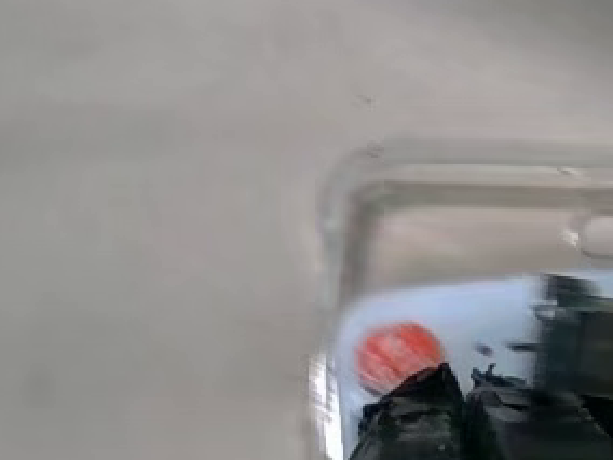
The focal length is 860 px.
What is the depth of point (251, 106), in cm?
12.7
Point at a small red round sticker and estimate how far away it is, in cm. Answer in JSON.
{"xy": [400, 348], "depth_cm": 11.0}
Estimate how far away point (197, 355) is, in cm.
11.7
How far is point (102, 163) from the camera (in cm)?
12.3
